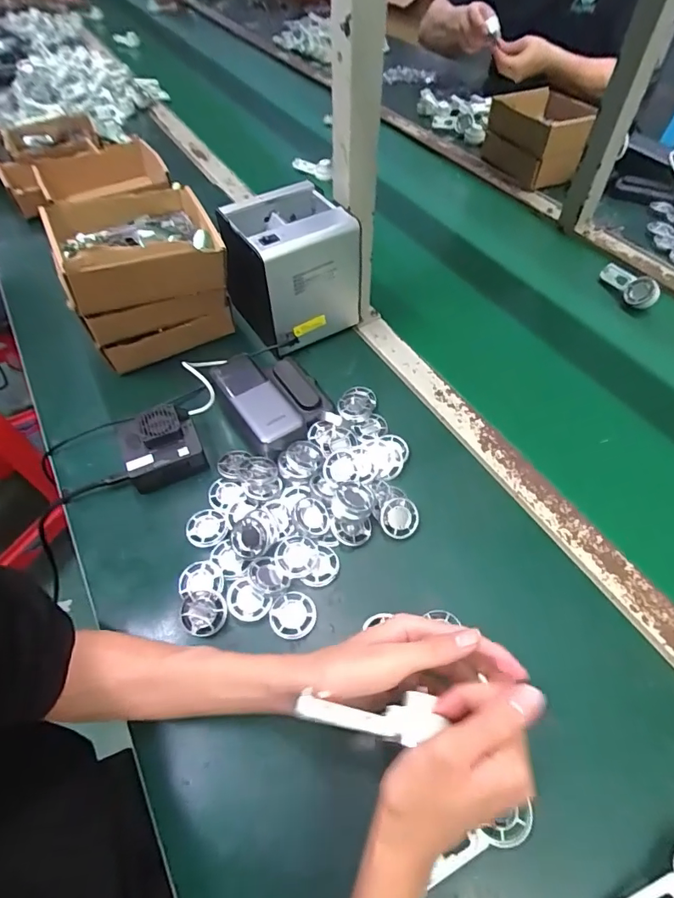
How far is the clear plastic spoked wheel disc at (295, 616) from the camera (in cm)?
42.8
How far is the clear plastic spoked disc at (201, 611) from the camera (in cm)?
42.1
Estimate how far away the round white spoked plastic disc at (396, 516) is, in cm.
47.2
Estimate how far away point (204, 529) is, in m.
0.474
